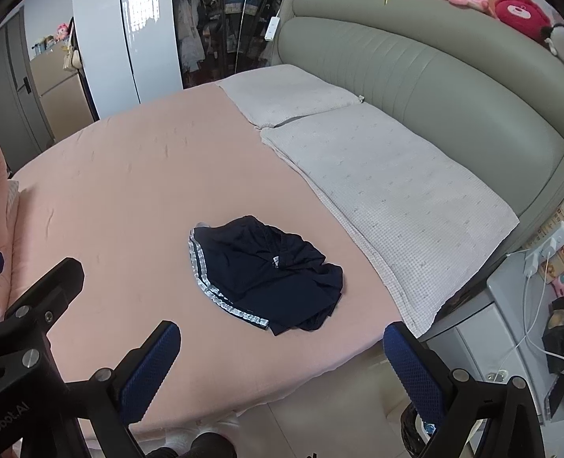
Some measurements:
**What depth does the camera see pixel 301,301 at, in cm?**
Roughly 35.4 cm from the viewpoint.

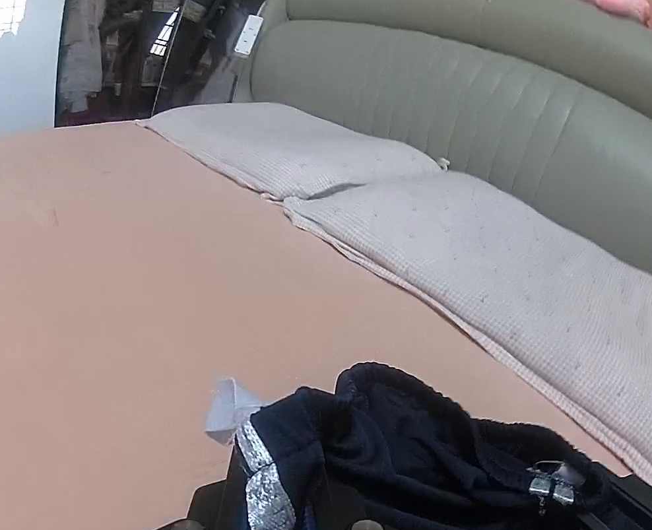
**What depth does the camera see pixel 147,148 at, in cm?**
Roughly 73.9 cm from the viewpoint.

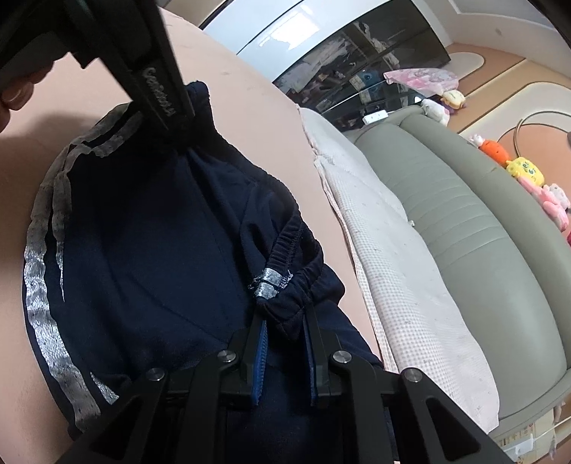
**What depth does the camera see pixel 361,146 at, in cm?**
Roughly 114.0 cm from the viewpoint.

